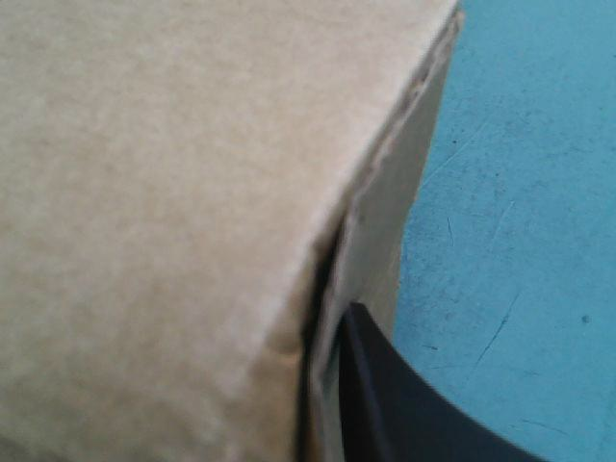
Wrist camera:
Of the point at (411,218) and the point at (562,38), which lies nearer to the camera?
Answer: point at (411,218)
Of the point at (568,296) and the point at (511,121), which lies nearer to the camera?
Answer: point at (568,296)
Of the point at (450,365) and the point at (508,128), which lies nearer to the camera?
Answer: point at (450,365)
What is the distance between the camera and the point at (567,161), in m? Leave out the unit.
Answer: 0.272
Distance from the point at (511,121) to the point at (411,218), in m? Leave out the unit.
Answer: 0.088
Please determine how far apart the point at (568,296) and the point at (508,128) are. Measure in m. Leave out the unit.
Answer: 0.103
